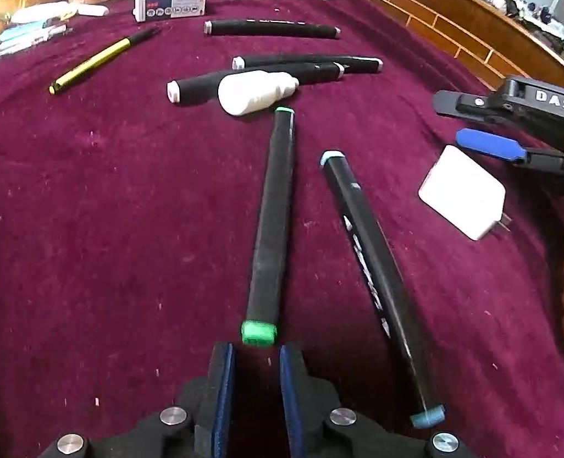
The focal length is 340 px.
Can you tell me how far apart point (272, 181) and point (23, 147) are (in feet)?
0.535

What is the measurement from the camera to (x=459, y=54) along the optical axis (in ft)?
2.614

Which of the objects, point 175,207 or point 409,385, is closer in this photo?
point 409,385

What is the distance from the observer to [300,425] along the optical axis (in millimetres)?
72

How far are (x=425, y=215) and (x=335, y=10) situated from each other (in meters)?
0.340

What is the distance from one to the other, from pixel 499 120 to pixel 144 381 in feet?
0.757

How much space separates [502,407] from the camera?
0.128m

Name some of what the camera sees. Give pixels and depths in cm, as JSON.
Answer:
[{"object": "white bottle", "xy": [255, 93], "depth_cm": 20.0}, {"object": "white charger plug", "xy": [461, 200], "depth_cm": 18.1}, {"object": "teal-capped marker", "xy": [376, 285], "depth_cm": 14.7}, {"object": "yellow pencil", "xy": [101, 60], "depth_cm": 23.0}]

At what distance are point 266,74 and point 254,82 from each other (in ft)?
0.050

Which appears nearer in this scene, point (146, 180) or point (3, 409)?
point (3, 409)

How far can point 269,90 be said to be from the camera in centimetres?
20.7

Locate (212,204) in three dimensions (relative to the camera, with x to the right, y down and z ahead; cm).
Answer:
(-3.4, -1.2, 16.5)

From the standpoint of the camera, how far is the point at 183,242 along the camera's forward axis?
149mm

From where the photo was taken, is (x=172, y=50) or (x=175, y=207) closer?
(x=175, y=207)

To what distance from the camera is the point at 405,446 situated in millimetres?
63

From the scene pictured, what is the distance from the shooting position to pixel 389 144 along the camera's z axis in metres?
0.227

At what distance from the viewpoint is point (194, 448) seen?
61 mm

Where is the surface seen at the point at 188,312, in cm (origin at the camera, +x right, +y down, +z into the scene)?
(-3.8, 3.4, 13.1)
